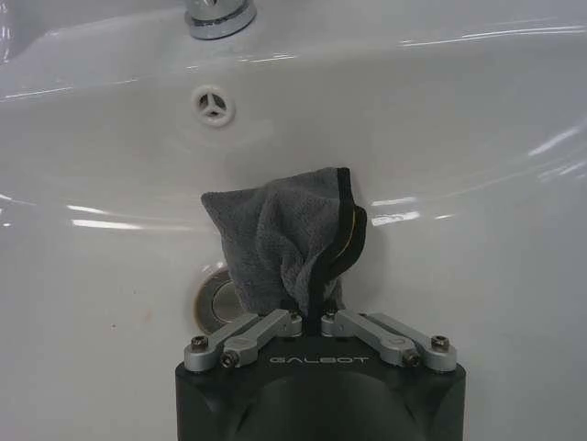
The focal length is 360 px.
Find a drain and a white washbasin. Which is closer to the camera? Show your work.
Drain: at (213, 105), depth ≈ 21.6 cm
White washbasin: at (451, 106), depth ≈ 19.5 cm
Compare the depths: 19.5 < 21.6
Answer: white washbasin
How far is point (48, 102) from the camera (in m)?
0.240
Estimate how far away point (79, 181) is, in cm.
27.0
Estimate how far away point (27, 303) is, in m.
0.271
